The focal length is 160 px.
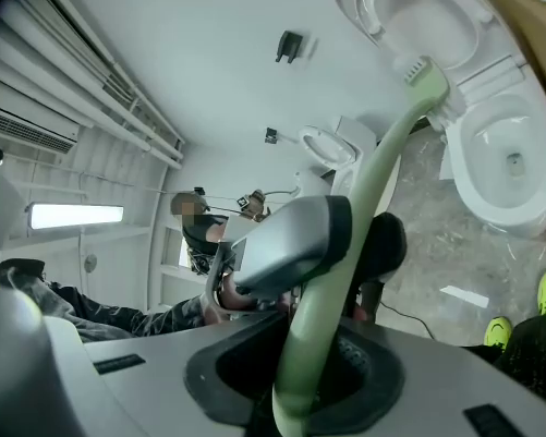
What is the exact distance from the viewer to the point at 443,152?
0.727 metres

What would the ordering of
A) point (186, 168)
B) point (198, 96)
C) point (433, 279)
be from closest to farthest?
point (433, 279) < point (198, 96) < point (186, 168)

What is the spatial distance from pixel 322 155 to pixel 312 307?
1.473m

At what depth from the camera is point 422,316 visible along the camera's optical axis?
1.984ft

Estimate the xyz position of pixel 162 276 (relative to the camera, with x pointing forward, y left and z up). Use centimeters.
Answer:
(333.0, 252.5, -124.3)

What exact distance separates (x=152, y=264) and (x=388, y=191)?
4270mm

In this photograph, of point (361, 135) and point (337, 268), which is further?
point (361, 135)

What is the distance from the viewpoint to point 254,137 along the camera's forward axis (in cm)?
220.9

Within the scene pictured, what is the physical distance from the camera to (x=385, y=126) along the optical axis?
1.134 m

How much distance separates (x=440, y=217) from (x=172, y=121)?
10.756ft

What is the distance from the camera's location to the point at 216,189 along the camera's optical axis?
3.045 m

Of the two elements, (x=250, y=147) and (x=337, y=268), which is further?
(x=250, y=147)

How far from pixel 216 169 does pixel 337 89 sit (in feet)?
8.268

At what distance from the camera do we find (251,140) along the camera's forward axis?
7.500 feet

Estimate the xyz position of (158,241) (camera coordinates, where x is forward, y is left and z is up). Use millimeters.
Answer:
(3129, 2381, -430)

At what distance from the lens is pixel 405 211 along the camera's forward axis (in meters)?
0.973

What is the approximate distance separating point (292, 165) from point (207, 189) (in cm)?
161.1

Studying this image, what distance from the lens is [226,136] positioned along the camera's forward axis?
239.0 cm

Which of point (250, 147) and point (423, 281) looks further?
point (250, 147)

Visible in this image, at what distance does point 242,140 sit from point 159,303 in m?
3.886

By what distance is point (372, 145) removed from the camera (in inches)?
41.67

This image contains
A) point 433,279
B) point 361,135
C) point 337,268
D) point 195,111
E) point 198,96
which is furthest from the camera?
point 195,111

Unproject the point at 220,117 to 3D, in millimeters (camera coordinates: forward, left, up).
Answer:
(1885, 668, 1248)
